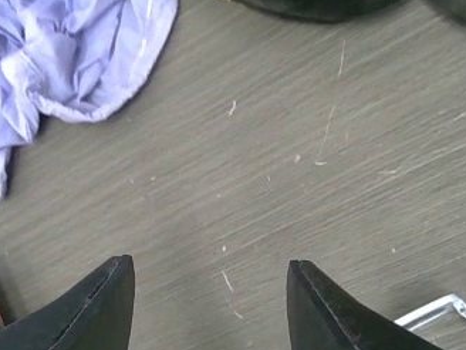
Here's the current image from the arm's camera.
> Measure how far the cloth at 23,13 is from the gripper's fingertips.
Approx. 0.431 meters.
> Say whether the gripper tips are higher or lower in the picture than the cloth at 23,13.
Lower.
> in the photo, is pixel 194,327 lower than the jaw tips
Yes.
